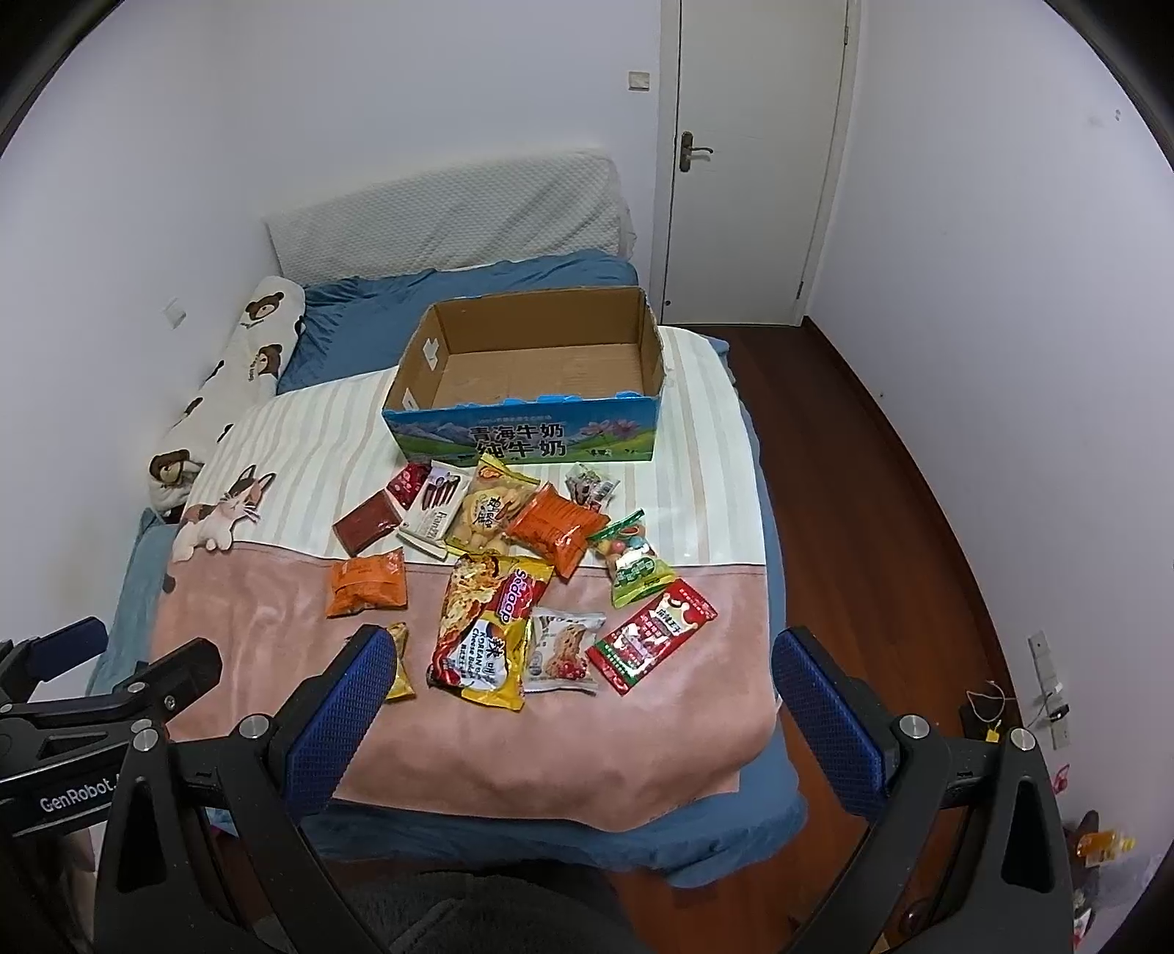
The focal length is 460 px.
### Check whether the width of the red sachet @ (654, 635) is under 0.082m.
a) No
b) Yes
b

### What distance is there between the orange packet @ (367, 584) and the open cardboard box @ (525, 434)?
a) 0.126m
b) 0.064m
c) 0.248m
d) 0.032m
c

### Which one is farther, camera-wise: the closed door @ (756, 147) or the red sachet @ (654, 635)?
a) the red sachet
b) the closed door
b

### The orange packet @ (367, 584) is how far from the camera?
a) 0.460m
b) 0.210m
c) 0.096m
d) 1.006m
a

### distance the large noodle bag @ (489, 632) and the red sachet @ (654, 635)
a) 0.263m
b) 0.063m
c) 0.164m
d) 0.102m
c

